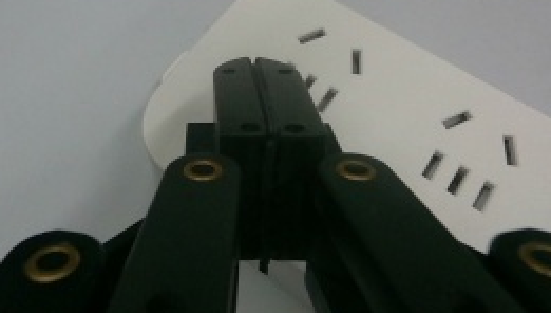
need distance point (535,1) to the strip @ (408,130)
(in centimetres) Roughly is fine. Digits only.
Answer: 10
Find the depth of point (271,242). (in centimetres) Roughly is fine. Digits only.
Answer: 9
